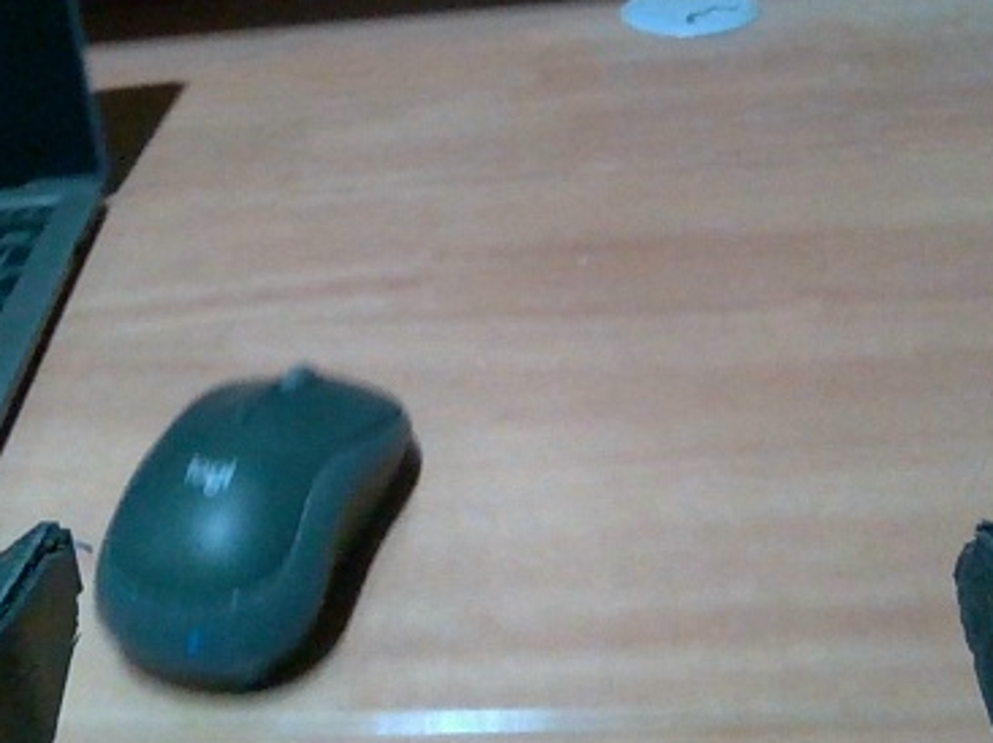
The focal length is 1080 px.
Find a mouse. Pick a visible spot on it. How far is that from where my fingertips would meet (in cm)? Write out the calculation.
Where the fingertips would meet: pixel (506, 567), depth ≈ 10.0 cm
Mouse: pixel (253, 524), depth ≈ 23.3 cm
Forward = object depth − fingertip depth = 23.3 − 10.0 = 13.3 cm
Right of the fingertips ≈ -4.4 cm
Down from the fingertips ≈ 2.1 cm
Straight-line distance = √(forward² + right² + down²) = √(13.3² + (-4.4)² + 2.1²) = 14.2 cm
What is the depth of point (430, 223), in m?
0.41
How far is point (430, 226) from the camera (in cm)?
40.4
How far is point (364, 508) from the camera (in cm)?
25.9
